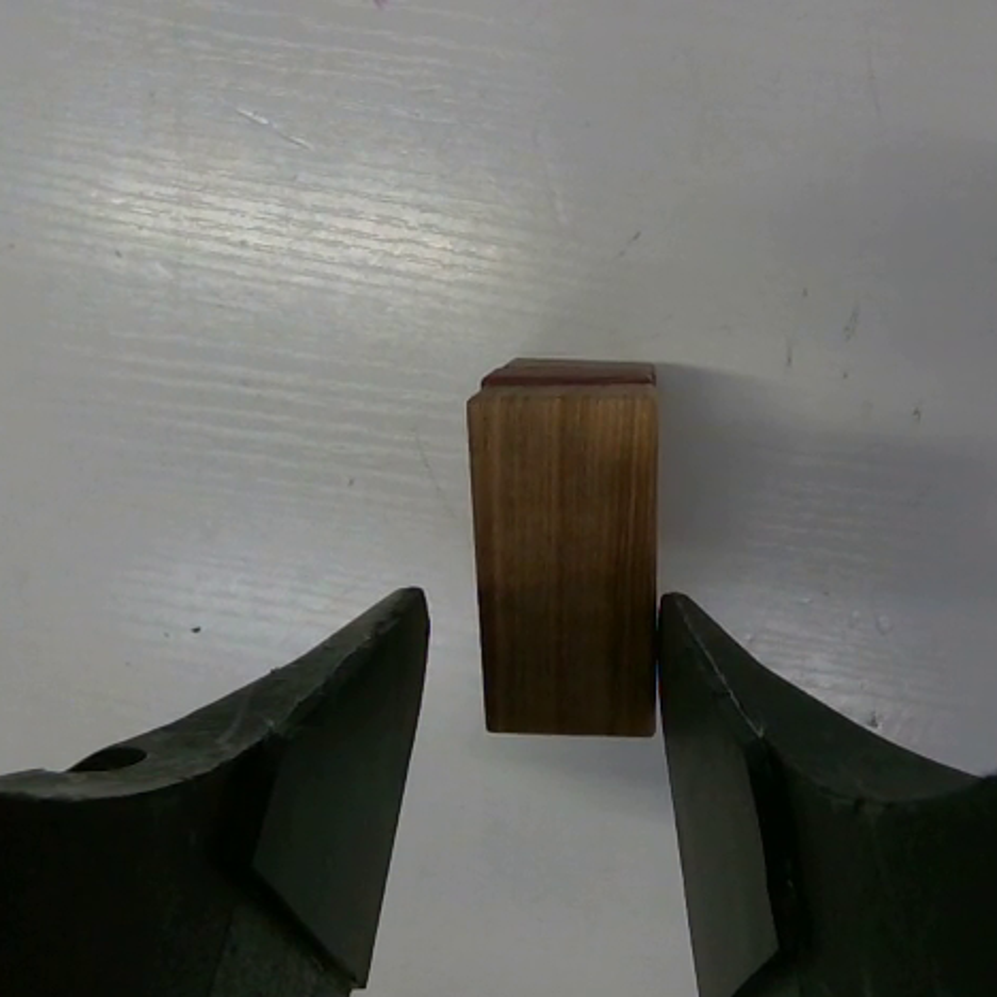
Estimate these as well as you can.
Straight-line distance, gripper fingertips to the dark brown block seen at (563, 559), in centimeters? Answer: 1.5 cm.
